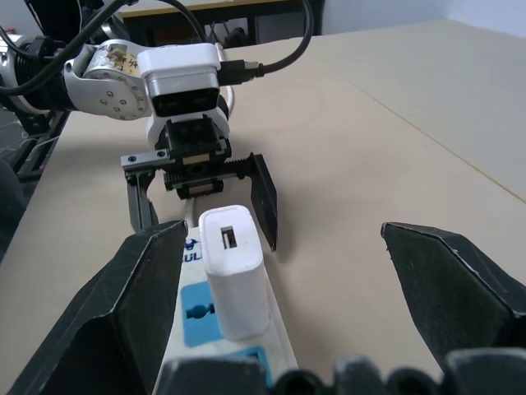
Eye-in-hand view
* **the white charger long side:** 0.07 metres.
